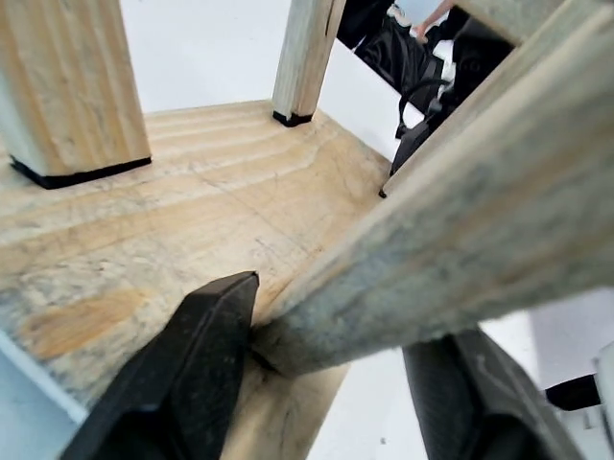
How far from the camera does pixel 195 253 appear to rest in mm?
105

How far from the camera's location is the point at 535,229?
0.05 metres

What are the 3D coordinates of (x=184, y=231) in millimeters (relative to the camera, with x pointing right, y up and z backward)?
(-49, 7, -108)

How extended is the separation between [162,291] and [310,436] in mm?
65

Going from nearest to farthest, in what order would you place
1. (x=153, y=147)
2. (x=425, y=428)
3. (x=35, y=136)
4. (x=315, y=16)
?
(x=425, y=428) < (x=35, y=136) < (x=153, y=147) < (x=315, y=16)

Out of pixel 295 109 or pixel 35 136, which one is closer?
pixel 35 136

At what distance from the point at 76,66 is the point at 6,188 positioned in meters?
0.04

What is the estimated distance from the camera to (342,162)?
0.21 metres

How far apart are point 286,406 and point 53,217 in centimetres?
9.3

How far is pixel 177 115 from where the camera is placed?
6.07 inches

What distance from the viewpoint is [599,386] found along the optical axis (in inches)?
7.92

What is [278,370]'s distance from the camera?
8.9 cm

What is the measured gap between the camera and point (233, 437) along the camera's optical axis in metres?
0.08

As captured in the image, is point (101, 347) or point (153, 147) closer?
point (101, 347)

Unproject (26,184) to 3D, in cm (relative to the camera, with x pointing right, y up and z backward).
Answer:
(-9.4, 2.2, -9.3)

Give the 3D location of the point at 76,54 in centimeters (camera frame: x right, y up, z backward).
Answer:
(-7.2, 5.9, -8.6)

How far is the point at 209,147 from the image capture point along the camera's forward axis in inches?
5.74

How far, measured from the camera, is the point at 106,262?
0.09 metres

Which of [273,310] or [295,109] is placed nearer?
[273,310]

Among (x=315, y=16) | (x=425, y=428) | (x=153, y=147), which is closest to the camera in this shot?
(x=425, y=428)

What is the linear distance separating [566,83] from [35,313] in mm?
117

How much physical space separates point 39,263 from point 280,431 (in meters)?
0.08

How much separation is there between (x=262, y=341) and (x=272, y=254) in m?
0.04
